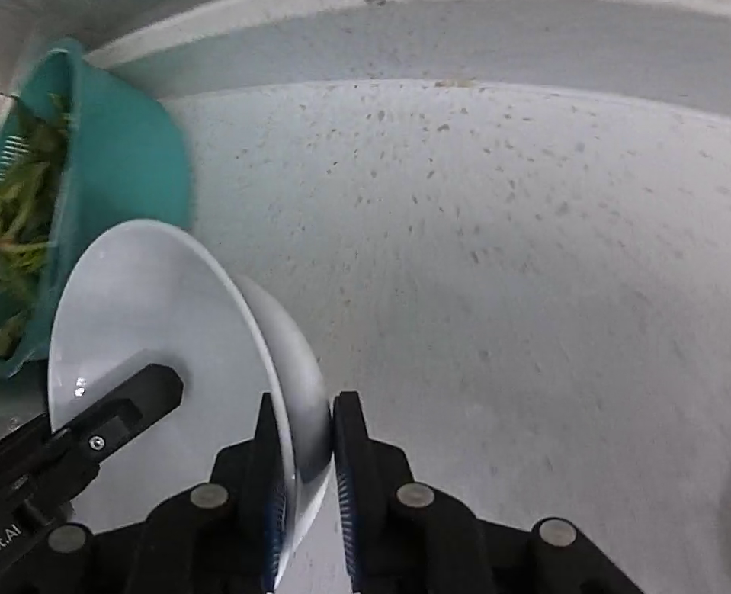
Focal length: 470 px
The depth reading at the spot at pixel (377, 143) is 198 millimeters.
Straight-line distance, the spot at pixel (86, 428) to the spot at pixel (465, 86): 193 millimeters.
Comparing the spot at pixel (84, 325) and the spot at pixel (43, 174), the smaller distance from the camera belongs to the spot at pixel (84, 325).
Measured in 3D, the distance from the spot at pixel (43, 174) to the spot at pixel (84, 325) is 142 millimeters.
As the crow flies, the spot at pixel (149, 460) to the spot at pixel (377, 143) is 163 millimeters.
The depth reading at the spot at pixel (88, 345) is 141 millimeters.
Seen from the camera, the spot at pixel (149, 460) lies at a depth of 158 millimeters.
